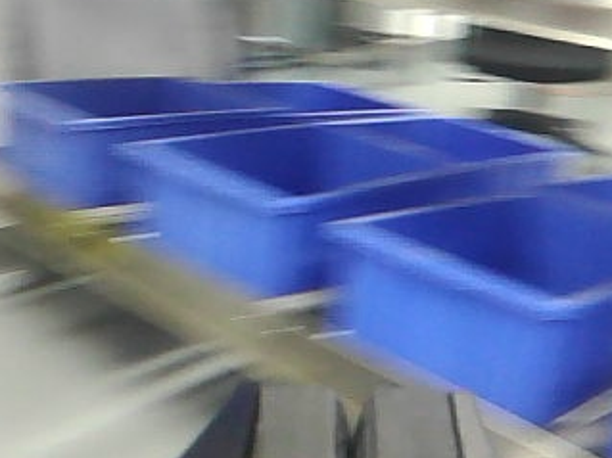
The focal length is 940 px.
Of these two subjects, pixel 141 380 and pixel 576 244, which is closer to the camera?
pixel 576 244

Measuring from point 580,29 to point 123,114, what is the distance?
3.864ft

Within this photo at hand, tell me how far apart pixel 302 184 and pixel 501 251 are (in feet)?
1.438

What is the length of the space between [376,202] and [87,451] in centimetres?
70.7

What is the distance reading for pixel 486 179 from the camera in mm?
1645

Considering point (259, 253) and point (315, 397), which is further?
point (259, 253)

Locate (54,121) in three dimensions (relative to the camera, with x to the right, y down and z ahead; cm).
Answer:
(-40.9, -17.6, 156.7)

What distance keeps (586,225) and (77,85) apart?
0.986 metres

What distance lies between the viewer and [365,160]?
1756 millimetres

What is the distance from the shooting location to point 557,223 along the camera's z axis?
5.073 feet

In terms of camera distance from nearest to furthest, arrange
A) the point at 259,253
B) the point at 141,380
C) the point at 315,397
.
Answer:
the point at 315,397
the point at 259,253
the point at 141,380

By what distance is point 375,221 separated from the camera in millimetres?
1294

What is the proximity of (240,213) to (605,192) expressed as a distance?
70.0cm

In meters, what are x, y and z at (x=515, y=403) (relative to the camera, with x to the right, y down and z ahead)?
(0.248, 0.206, 1.103)

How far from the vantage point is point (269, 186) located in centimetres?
172.9

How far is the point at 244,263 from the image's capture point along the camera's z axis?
1363 mm

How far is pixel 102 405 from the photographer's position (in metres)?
1.834

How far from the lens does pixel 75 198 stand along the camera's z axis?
63.21 inches

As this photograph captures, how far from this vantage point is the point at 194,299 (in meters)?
1.417

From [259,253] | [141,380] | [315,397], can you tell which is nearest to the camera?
[315,397]

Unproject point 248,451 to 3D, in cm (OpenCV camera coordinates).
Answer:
(-0.6, 2.4, 10.3)

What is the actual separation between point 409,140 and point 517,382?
0.963 metres
